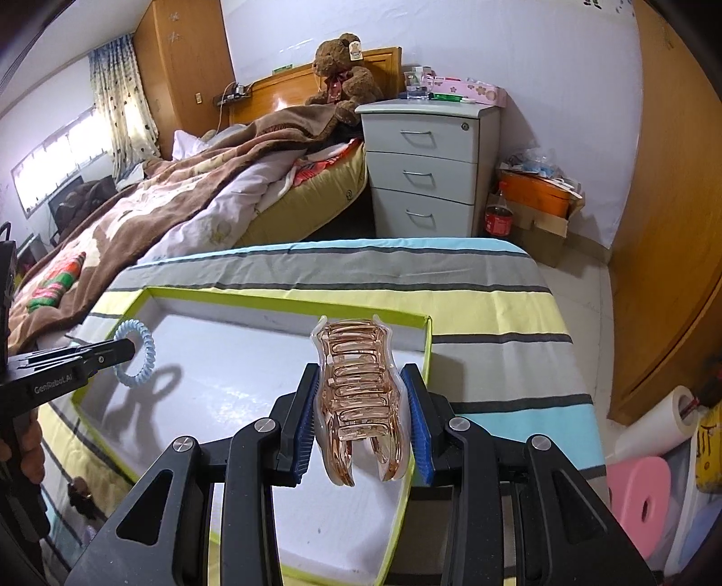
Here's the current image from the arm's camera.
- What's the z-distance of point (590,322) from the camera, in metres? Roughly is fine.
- 0.72 m
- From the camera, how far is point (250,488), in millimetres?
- 48 mm
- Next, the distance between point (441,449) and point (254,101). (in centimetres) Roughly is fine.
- 211 cm
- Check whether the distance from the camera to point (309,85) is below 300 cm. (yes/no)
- Yes
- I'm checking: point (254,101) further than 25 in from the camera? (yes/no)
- Yes
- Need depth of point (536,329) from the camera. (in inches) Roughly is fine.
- 7 in
